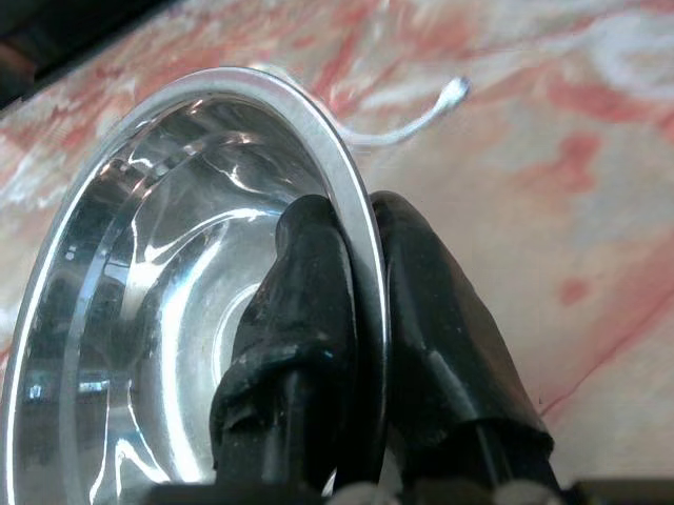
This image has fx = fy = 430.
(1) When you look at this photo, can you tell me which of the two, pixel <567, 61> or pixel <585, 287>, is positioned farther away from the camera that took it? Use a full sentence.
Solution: Between pixel <567, 61> and pixel <585, 287>, the greater distance from the camera belongs to pixel <567, 61>.
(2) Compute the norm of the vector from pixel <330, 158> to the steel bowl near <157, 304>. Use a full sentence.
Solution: The direct distance between pixel <330, 158> and the steel bowl near <157, 304> works out to 114 mm.
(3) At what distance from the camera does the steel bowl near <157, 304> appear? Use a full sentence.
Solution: Measured from the camera, the steel bowl near <157, 304> is 162 mm away.
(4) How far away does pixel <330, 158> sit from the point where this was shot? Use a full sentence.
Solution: The distance between the camera and pixel <330, 158> comes out to 77 mm.
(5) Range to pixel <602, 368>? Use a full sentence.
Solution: From the viewpoint of this photo, pixel <602, 368> is 149 mm away.
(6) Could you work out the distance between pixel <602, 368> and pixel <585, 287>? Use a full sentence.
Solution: Measured in 3D, the distance from pixel <602, 368> to pixel <585, 287> is 33 mm.
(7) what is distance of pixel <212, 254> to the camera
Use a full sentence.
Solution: The estimated depth of pixel <212, 254> from the camera is 156 mm.
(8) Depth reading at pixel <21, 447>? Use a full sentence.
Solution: Measured from the camera, pixel <21, 447> is 142 mm away.
